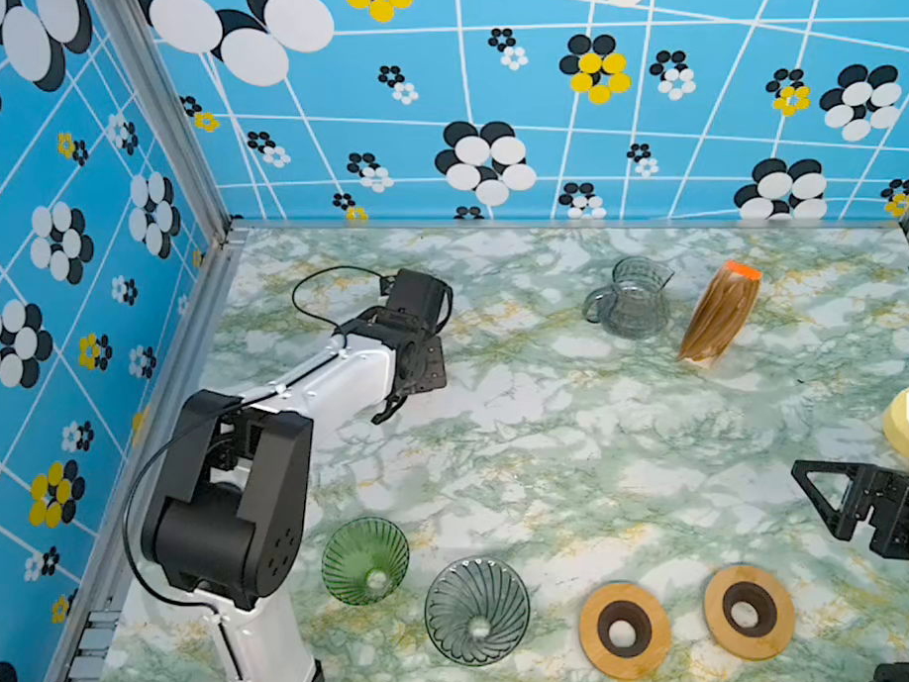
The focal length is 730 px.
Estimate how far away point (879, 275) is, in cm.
115.8
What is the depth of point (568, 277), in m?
1.161
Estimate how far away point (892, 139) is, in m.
1.133
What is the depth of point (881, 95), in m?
1.079
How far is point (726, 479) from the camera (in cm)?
94.2
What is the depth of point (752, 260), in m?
1.179
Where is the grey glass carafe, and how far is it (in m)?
(635, 305), 1.036 m
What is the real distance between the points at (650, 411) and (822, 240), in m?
0.452
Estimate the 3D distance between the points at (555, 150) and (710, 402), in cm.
46.0
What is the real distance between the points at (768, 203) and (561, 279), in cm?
39.3
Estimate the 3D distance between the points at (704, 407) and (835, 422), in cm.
17.5
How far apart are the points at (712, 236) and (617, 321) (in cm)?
27.6
